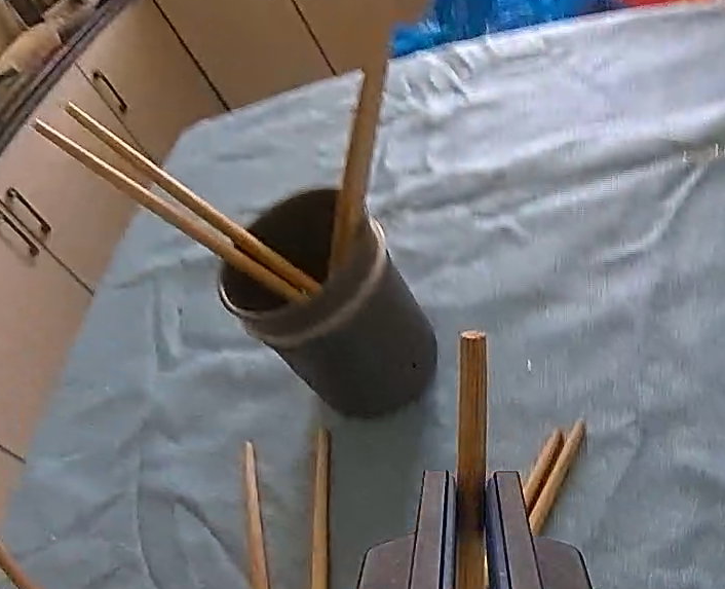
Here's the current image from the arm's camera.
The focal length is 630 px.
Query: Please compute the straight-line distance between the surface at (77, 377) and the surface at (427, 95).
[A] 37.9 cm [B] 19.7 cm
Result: A
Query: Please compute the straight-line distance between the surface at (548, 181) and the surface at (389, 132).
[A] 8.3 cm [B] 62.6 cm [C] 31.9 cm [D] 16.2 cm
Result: D
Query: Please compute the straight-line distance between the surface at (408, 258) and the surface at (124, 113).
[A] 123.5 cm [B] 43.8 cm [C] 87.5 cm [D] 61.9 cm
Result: A
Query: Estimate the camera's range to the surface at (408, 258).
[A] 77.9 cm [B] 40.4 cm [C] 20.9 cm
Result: B
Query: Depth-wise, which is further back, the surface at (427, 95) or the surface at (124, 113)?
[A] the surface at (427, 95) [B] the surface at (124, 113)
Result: B
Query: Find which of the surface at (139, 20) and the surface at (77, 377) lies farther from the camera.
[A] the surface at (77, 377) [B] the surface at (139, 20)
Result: B
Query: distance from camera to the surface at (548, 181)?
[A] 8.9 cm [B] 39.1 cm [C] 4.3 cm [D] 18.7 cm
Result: B
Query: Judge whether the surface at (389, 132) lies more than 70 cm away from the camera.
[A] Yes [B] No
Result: B
